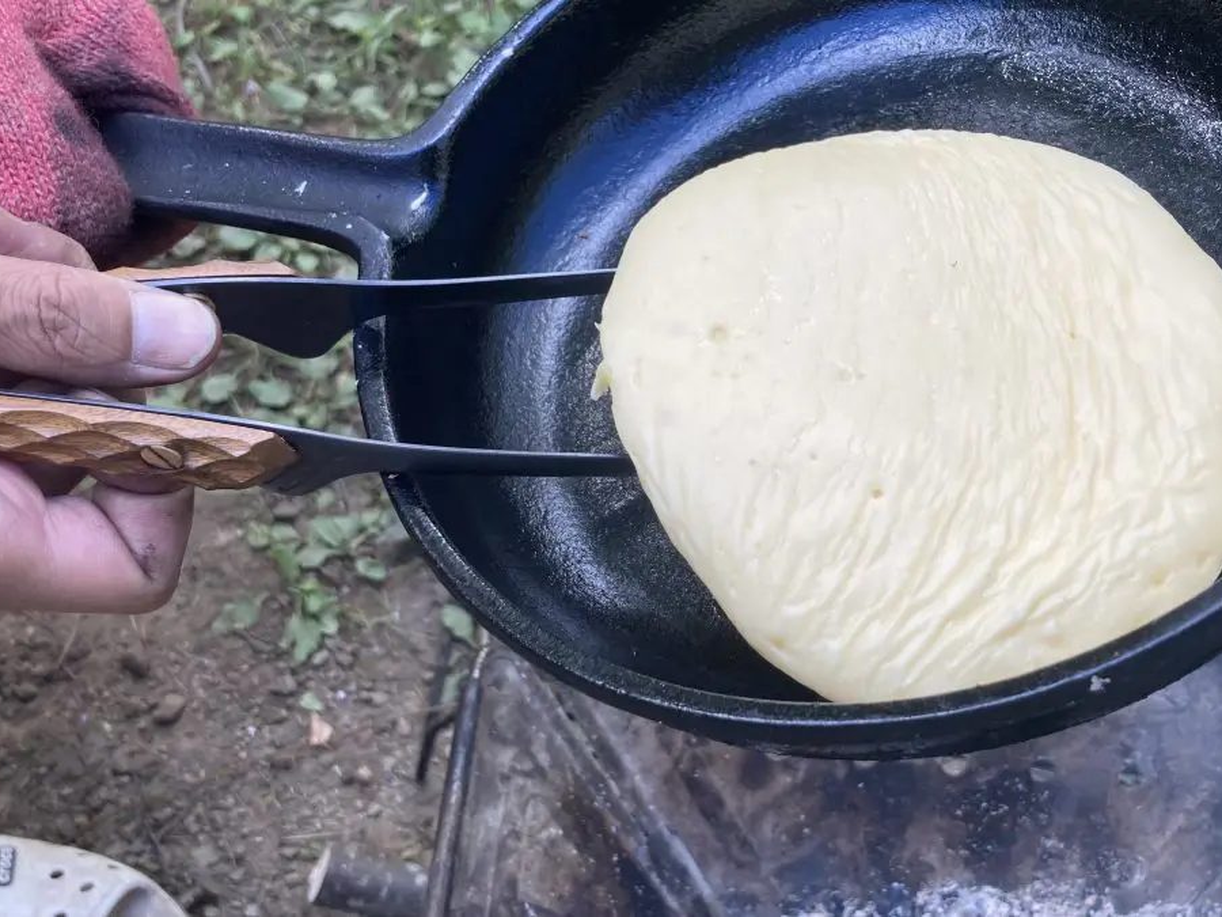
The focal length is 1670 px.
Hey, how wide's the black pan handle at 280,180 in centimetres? 2.6 centimetres
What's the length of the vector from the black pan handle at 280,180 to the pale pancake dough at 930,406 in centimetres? 17.8 centimetres
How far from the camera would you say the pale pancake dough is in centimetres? 40.4 centimetres
